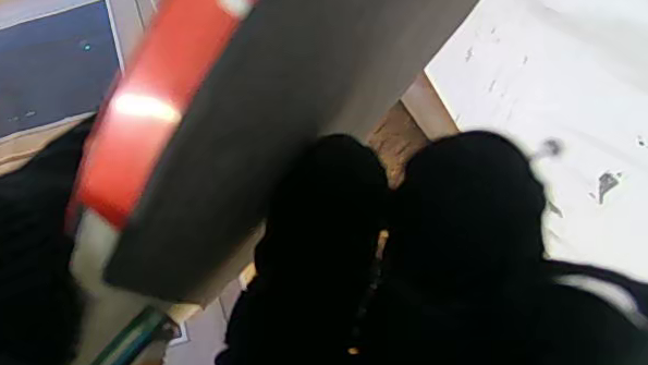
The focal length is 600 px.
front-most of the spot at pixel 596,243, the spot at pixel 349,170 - the spot at pixel 349,170
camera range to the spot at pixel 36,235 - 0.06 meters
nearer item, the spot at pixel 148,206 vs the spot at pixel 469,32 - the spot at pixel 148,206
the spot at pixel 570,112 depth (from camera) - 0.36 meters
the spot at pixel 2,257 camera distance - 0.06 meters
